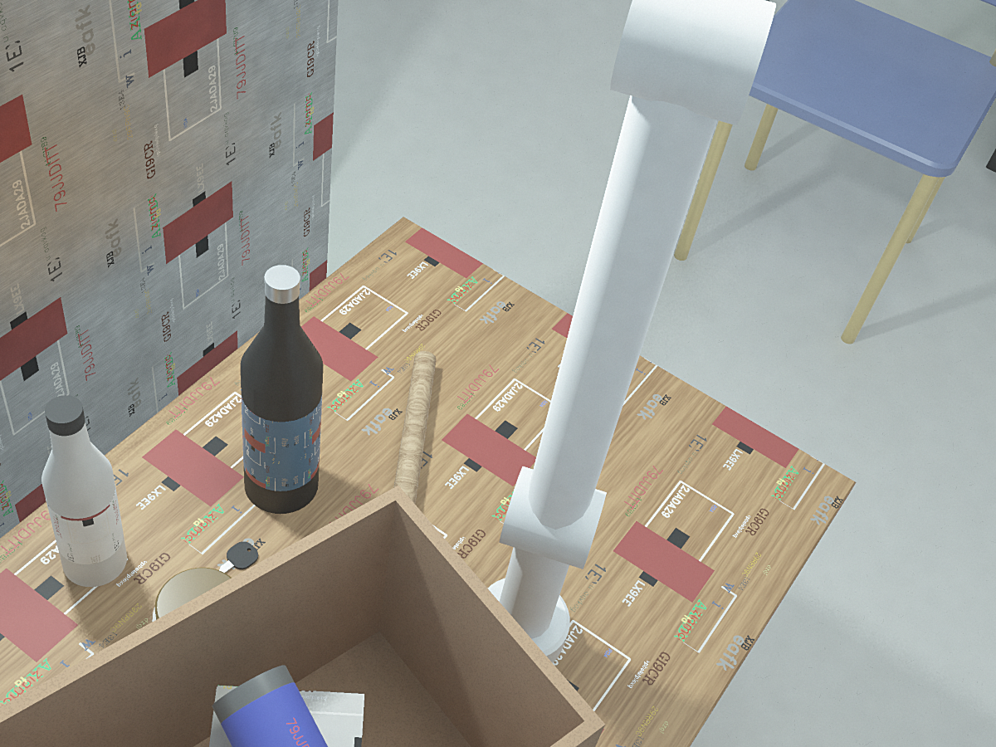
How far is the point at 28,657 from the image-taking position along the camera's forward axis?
1110 mm

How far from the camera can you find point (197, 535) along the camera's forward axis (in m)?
1.217

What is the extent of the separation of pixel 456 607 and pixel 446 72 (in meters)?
2.082

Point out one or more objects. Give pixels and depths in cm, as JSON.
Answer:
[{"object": "key", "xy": [240, 557], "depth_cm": 120.4}]

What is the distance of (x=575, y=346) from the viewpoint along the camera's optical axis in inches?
33.85

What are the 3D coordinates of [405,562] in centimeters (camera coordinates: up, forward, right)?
(-16.2, 104.9, -7.9)

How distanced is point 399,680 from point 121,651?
1.053 ft

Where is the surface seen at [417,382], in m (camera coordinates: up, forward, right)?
(-0.010, 1.355, -0.089)

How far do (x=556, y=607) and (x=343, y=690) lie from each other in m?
0.216

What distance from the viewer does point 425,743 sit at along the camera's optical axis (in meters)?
1.104

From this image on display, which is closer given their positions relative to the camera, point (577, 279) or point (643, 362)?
point (643, 362)

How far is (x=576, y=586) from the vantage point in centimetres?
123.8

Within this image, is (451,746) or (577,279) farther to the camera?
(577,279)

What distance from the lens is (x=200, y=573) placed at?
105.5 cm

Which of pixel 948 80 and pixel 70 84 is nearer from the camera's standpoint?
pixel 70 84

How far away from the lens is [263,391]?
1.107 metres

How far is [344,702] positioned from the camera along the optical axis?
38.89 inches

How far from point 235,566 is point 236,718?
12.24 inches
